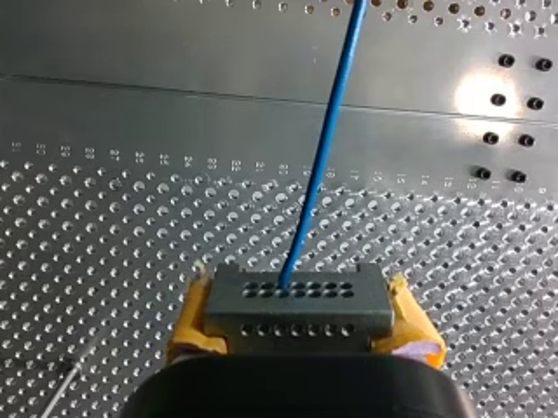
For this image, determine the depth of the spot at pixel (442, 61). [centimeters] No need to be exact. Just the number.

41

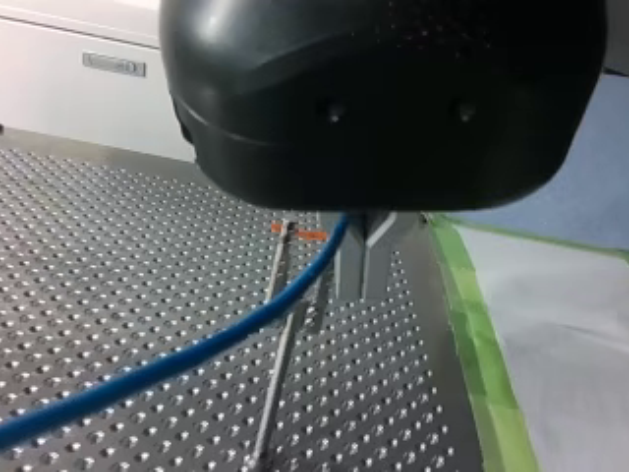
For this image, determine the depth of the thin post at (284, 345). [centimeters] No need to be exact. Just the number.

32

